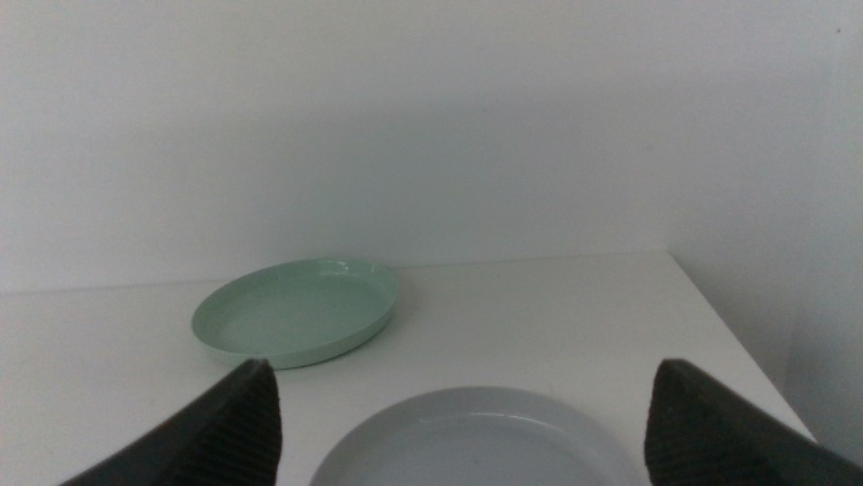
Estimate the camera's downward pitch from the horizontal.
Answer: roughly 22 degrees
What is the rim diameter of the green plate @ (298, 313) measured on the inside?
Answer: roughly 180 mm
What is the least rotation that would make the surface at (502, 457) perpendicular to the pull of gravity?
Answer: roughly 1 degree
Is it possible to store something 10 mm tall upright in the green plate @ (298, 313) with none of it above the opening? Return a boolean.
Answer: true
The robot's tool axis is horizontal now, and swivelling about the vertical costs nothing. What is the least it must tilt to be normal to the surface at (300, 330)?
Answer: roughly 89 degrees
